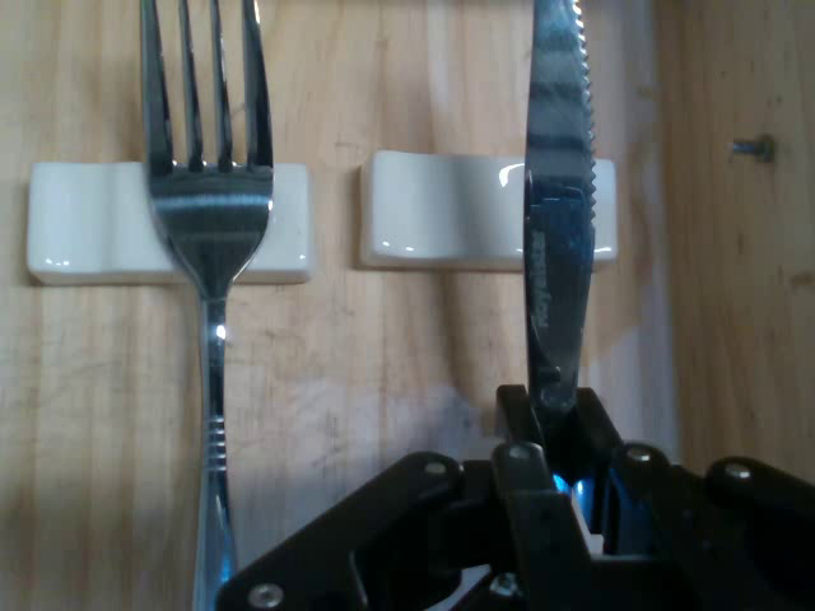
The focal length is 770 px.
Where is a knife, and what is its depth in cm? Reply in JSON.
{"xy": [560, 217], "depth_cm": 17.3}
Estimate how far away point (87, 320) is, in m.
0.222
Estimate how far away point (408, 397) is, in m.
0.231
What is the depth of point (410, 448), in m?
0.229
